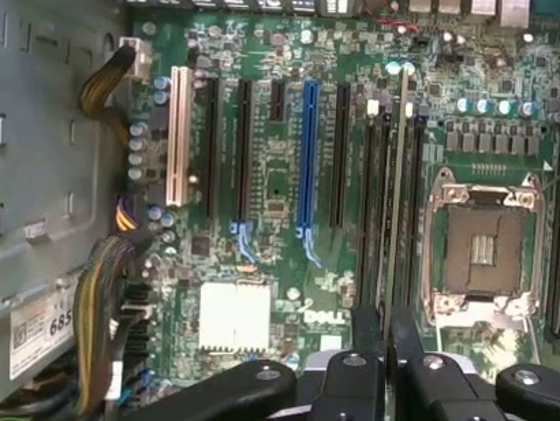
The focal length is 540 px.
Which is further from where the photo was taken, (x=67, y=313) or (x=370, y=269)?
(x=370, y=269)

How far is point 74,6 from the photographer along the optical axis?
11.17 inches

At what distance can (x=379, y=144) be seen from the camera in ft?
1.095

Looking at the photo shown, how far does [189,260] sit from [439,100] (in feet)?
0.622

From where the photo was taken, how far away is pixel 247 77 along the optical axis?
33.9cm

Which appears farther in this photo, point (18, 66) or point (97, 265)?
point (97, 265)

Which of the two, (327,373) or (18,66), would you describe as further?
(18,66)

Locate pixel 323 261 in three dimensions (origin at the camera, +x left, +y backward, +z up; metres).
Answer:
(-0.028, -0.348, -0.033)

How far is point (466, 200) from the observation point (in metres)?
0.333

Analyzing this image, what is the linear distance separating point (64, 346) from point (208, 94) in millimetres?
163

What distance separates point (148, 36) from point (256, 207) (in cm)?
12.7

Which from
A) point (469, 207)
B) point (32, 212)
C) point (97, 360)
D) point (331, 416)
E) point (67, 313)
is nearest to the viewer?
point (331, 416)

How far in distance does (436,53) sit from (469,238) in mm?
119

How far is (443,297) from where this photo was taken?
341mm

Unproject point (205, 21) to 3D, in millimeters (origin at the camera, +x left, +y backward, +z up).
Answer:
(47, -337, 119)

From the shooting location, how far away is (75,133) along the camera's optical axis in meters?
0.299

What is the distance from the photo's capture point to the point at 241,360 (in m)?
0.359

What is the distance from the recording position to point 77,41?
291 millimetres

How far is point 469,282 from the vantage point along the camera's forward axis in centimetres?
33.9

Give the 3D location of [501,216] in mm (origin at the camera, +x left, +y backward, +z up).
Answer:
(-142, -332, -4)

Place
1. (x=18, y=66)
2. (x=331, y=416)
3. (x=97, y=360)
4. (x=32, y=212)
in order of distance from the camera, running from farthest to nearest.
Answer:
1. (x=97, y=360)
2. (x=32, y=212)
3. (x=18, y=66)
4. (x=331, y=416)

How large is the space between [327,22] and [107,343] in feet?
0.734

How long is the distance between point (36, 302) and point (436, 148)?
240 mm
